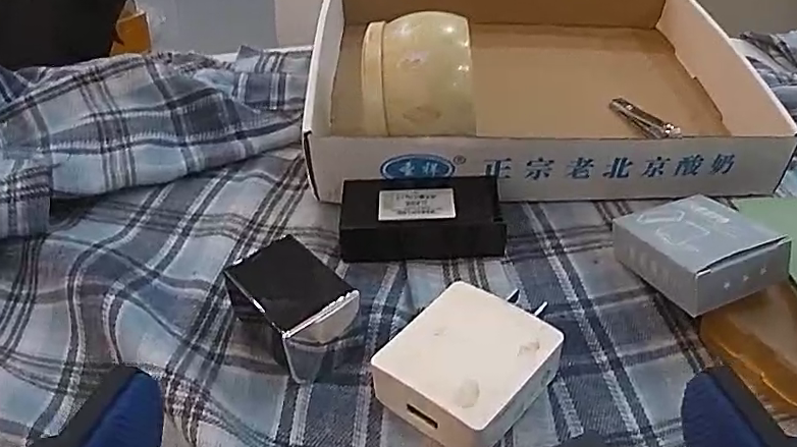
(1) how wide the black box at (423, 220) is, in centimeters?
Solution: Somewhere near 3.4 centimeters.
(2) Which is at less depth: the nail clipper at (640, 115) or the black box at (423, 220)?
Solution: The black box is closer to the camera.
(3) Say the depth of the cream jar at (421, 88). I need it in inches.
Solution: 10.0 inches.
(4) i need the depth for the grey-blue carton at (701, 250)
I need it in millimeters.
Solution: Estimated at 209 millimeters.
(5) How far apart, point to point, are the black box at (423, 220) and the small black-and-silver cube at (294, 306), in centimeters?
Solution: Roughly 7.3 centimeters.
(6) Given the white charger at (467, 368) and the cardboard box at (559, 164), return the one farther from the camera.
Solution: Farther: the cardboard box
